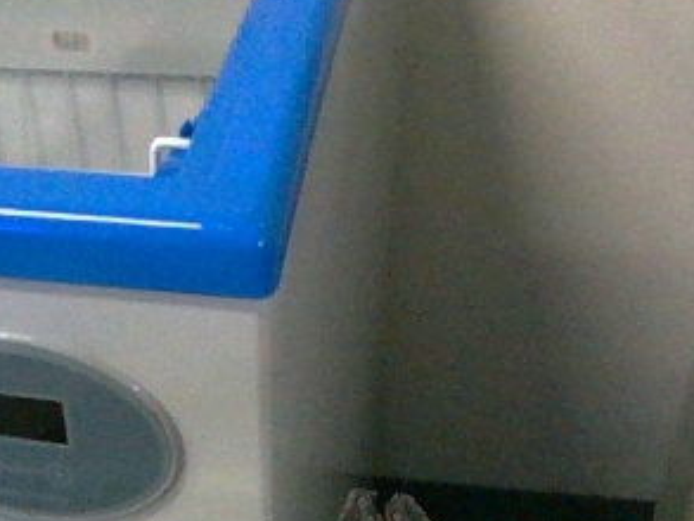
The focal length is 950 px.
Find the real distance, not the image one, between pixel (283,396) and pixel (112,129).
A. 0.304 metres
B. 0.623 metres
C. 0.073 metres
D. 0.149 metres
B.
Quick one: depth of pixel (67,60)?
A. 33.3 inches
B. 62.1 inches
A.
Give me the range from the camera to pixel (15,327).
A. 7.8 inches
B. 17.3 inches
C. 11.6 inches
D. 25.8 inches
C.
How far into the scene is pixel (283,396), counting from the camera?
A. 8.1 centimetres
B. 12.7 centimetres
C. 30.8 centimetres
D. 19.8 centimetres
C.
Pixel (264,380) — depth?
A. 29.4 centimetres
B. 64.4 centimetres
A.
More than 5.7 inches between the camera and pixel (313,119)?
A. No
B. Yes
B.
